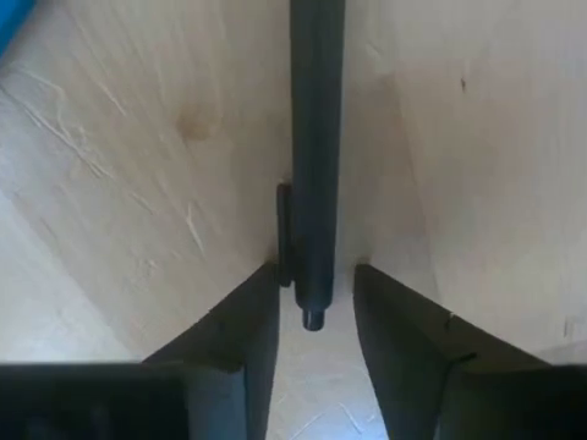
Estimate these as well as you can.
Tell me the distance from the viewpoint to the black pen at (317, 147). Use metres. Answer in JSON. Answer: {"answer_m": 0.078}
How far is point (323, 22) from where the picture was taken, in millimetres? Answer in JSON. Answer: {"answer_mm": 67}
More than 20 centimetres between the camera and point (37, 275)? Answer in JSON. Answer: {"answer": false}
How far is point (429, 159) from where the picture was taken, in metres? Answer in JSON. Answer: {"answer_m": 0.080}
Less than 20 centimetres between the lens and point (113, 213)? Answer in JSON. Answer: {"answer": true}
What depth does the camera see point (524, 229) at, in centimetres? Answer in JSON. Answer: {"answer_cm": 9.0}
